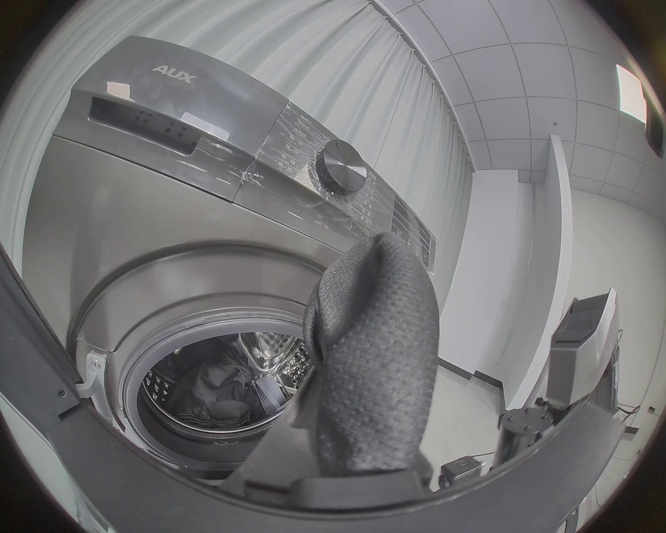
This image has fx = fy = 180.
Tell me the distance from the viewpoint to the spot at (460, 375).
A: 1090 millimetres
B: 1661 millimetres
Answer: B
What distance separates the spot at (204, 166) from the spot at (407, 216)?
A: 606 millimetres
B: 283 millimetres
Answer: B
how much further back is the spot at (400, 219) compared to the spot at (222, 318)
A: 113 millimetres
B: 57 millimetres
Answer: A
